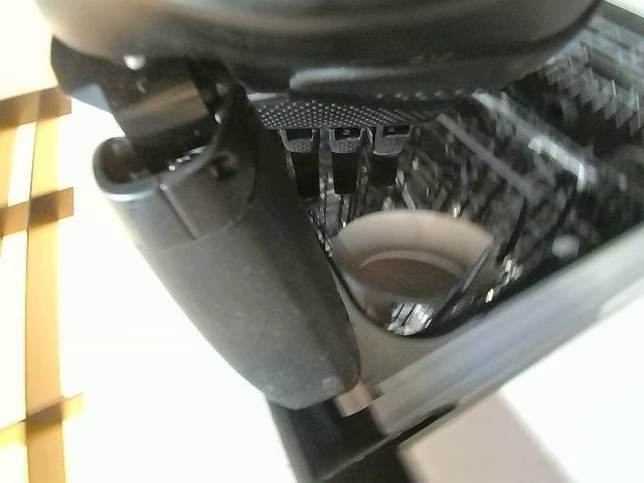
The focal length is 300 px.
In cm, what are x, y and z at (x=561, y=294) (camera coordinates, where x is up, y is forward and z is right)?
(-1.4, 10.4, 8.2)

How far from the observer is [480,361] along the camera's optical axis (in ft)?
0.304

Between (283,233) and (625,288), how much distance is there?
11.7 centimetres

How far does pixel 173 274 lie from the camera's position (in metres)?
0.064

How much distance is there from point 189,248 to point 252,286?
1.4cm

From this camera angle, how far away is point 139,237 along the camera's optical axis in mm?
58

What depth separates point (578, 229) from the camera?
12.9 centimetres

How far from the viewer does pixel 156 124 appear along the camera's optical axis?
5.0cm

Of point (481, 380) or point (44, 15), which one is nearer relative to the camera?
point (44, 15)

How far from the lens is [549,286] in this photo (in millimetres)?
105

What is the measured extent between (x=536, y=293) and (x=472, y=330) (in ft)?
0.096

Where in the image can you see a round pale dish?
[408,262]

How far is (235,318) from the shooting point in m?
0.069

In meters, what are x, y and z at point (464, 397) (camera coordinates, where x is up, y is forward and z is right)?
(-0.057, 0.121, 0.056)

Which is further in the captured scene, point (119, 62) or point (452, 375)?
point (452, 375)

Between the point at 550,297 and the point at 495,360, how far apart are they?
3.4 centimetres

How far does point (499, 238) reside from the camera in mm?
137
